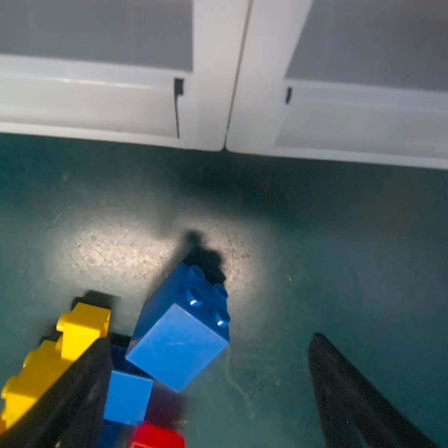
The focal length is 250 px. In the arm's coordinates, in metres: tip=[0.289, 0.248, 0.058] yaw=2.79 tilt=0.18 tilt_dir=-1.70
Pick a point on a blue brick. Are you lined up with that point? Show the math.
Blue brick: pixel (180, 336)
Where the gripper would land: (201, 316)
Gap right in the image ~ -0.009 m
Gap up in the image ~ -0.010 m
Image right, in the arm's axes = (cos(yaw), sin(yaw)) = (cos(2.79), sin(2.79)) = (-0.939, 0.344)
Image up, in the arm's axes = (-sin(yaw), cos(yaw)) = (-0.344, -0.939)
Move = gap right * image right + gap up * image up = -0.009 * (-0.939, 0.344) + (-0.010) * (-0.344, -0.939) = (0.012, 0.006) m
New position = tip + move = (0.289, 0.248) + (0.012, 0.006) = (0.301, 0.254) m
Length of the move = sqrt(0.012**2 + 0.006**2) = 0.013 m
Lined up (within 0.02 m)? 0.013 < 0.02, so yes
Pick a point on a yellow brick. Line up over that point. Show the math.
Yellow brick: pixel (83, 325)
Where the gripper would land: (201, 316)
Gap right in the image ~ -0.062 m
Gap up in the image ~ -0.019 m
Image right, in the arm's axes = (cos(yaw), sin(yaw)) = (cos(2.79), sin(2.79)) = (-0.939, 0.344)
Image up, in the arm's axes = (-sin(yaw), cos(yaw)) = (-0.344, -0.939)
Move = gap right * image right + gap up * image up = -0.062 * (-0.939, 0.344) + (-0.019) * (-0.344, -0.939) = (0.065, -0.003) m
New position = tip + move = (0.289, 0.248) + (0.065, -0.003) = (0.354, 0.245) m
Length of the move = sqrt(0.065**2 + (-0.003)**2) = 0.065 m
Already lined up (within 0.02 m)? 0.065 >= 0.02, so no
